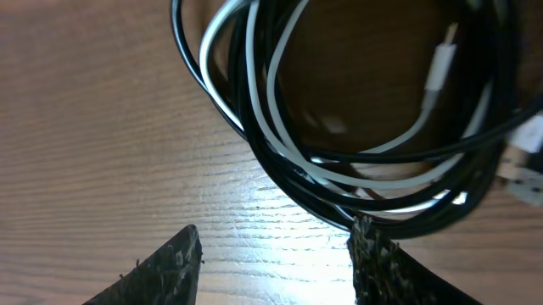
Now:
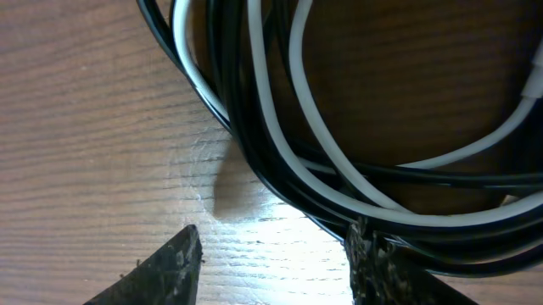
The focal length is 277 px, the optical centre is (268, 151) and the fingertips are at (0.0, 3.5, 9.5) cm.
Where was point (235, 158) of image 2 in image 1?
[240, 141]
